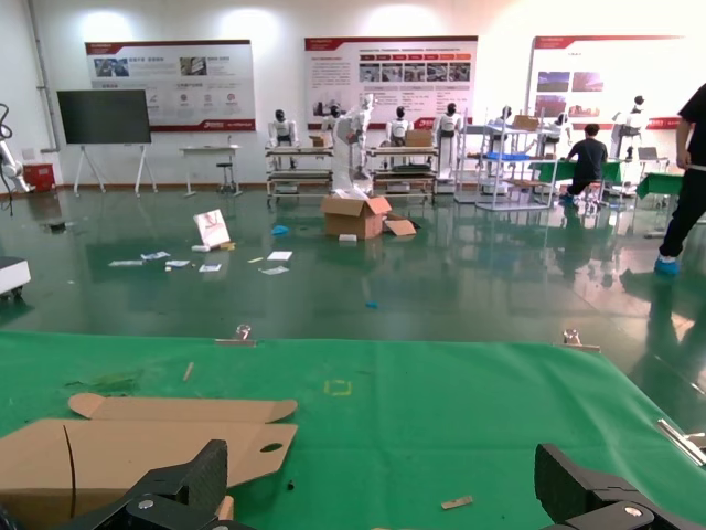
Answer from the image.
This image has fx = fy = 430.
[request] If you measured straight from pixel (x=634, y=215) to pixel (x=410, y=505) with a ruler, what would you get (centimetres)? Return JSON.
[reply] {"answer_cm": 677.7}
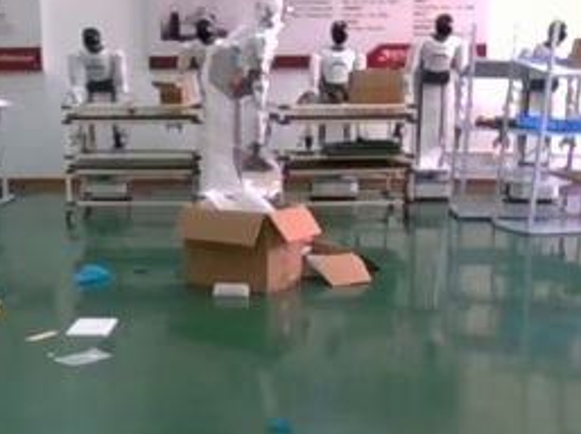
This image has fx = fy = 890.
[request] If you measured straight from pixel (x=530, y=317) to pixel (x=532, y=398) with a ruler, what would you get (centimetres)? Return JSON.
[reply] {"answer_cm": 111.6}
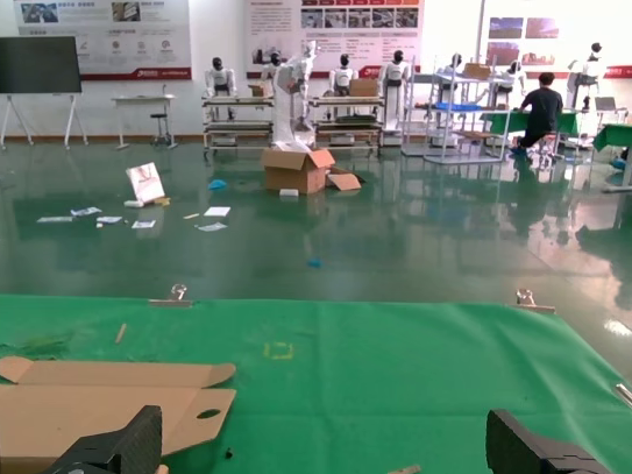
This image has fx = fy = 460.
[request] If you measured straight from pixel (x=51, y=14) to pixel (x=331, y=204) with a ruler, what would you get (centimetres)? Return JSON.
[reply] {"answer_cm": 566.8}
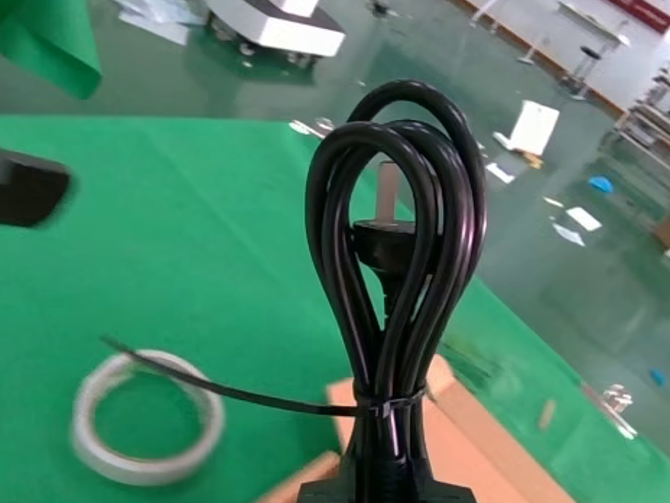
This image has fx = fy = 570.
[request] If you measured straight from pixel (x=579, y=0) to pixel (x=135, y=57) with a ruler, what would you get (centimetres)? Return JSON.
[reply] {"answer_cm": 636.4}
